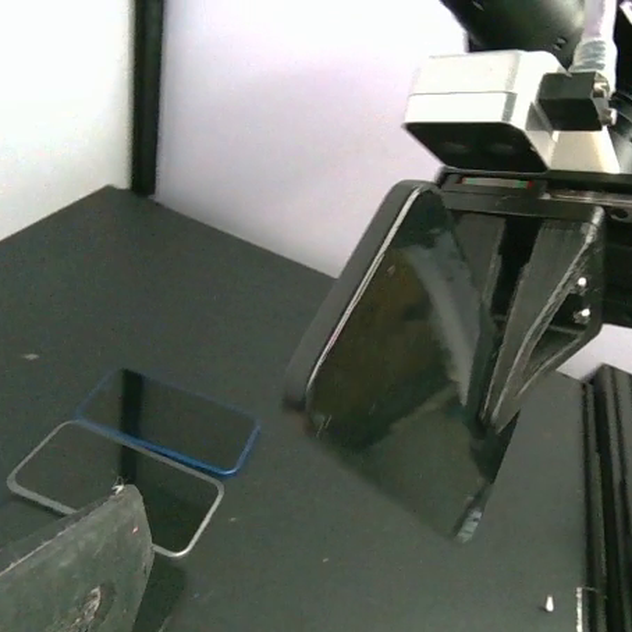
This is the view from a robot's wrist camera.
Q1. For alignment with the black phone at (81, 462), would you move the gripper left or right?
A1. Left, I think.

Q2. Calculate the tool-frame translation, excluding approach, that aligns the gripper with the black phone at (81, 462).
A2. You'd move 260 mm left and 209 mm down.

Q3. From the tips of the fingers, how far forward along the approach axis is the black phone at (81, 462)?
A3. Still 277 mm.

